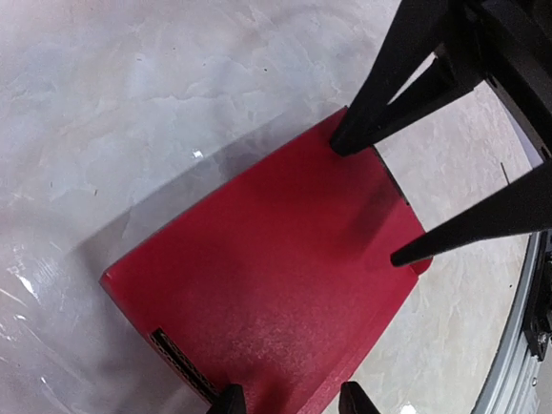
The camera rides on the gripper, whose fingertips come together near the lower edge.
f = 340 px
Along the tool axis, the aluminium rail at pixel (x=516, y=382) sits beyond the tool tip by 0.10 meters.
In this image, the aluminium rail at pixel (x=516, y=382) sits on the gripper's right.
